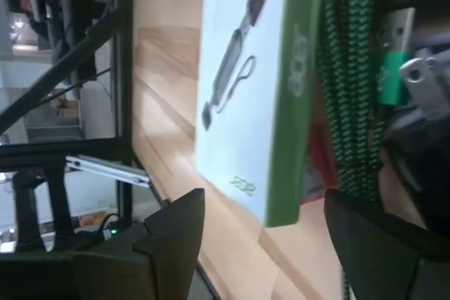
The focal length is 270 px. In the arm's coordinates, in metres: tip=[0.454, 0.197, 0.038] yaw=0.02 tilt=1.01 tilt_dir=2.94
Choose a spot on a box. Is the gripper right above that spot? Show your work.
Box: at (258, 34)
Where the gripper would land: (266, 198)
Gap right in the image ≈ -0.003 m
Gap up in the image ≈ 0.063 m
Image right, in the arm's axes = (cos(yaw), sin(yaw)) = (cos(0.02), sin(0.02)) = (1.000, 0.020)
Image up, in the arm's axes = (-sin(yaw), cos(yaw)) = (-0.020, 1.000)
Move = gap right · image right + gap up · image up = -0.003 · (1.000, 0.020) + 0.063 · (-0.020, 1.000) = (-0.004, 0.063) m
New position = tip + move = (0.454, 0.197) + (-0.004, 0.063) = (0.450, 0.260) m
Length of the move = √((-0.004)² + 0.063²) = 0.063 m
Lined up (within 0.02 m)? 0.063 ≥ 0.02, so no
